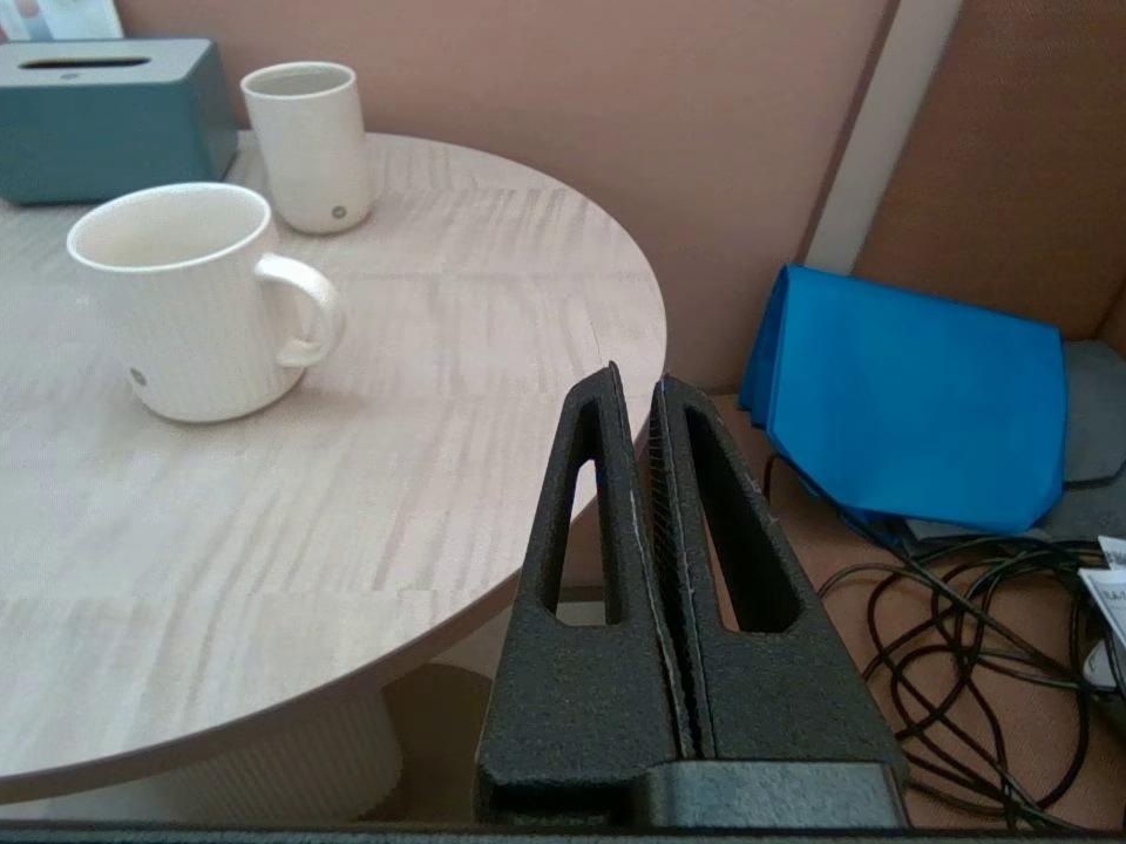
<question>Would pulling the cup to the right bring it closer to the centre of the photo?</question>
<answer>yes</answer>
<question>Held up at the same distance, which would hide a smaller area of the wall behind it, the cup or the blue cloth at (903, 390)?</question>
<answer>the cup</answer>
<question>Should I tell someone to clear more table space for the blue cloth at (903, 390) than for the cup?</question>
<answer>yes</answer>
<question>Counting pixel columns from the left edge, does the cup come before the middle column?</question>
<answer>yes</answer>
